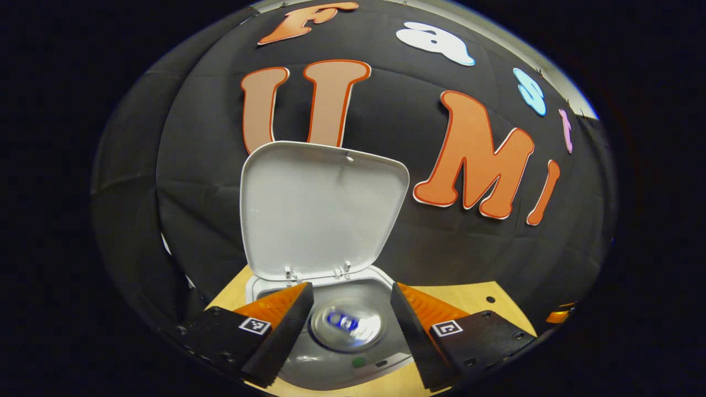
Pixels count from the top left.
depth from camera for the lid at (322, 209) The lid at (322, 209) sits about 8.1 in away.
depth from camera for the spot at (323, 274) The spot at (323, 274) sits about 10.0 in away.
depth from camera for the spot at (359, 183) The spot at (359, 183) sits about 8.3 in away.
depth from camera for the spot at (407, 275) The spot at (407, 275) sits about 20.6 in away.
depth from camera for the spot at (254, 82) The spot at (254, 82) sits about 11.2 in away.
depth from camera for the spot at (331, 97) The spot at (331, 97) sits about 11.4 in away.
